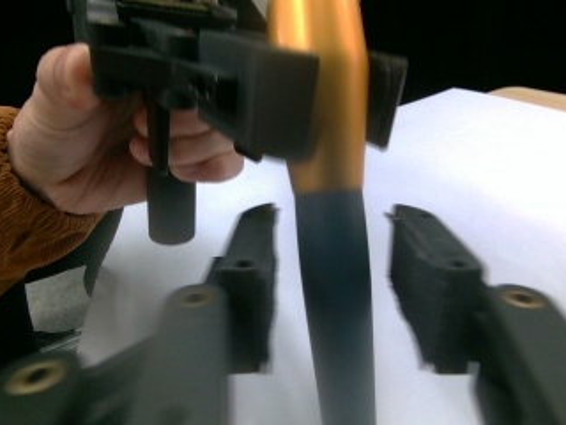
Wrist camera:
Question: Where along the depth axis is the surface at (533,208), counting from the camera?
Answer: It's about 27.6 cm away.

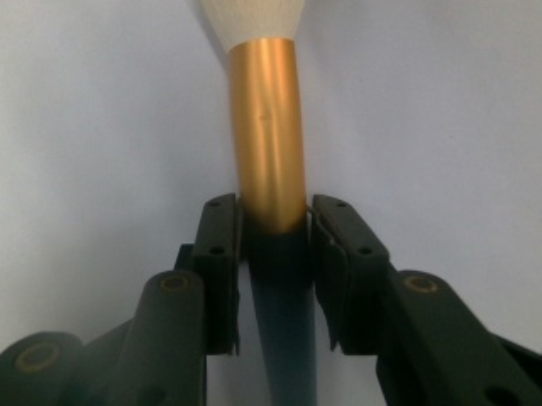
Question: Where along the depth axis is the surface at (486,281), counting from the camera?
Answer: It's about 11.5 cm away.

